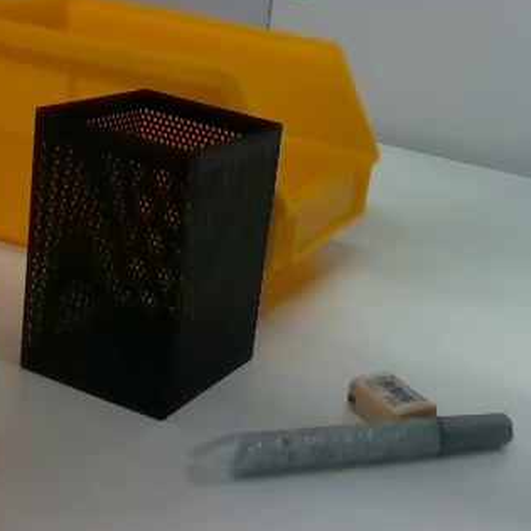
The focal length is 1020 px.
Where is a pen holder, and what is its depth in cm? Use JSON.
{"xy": [150, 206], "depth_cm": 38.0}
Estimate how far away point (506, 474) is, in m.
0.397
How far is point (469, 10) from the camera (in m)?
0.868
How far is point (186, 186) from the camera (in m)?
0.371
